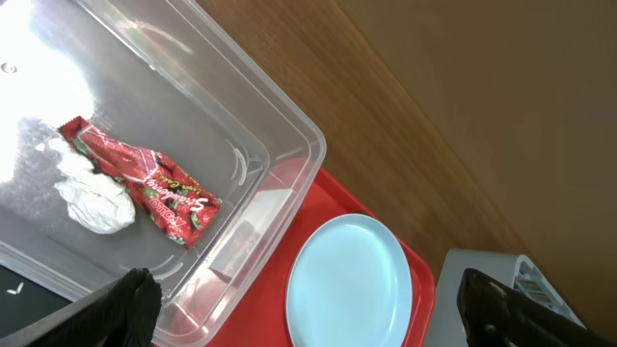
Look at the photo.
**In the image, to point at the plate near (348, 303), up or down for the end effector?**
down

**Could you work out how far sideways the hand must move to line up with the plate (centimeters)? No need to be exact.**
right by 5

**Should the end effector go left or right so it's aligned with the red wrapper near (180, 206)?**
left

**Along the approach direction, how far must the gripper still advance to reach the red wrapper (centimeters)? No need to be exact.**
16

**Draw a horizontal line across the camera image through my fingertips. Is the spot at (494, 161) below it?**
no

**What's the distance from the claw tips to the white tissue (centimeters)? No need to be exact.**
20

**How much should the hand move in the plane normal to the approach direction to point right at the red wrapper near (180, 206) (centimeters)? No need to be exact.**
left by 11 and down by 7

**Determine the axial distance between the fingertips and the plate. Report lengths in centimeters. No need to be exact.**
19

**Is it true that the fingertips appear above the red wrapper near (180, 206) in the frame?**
no

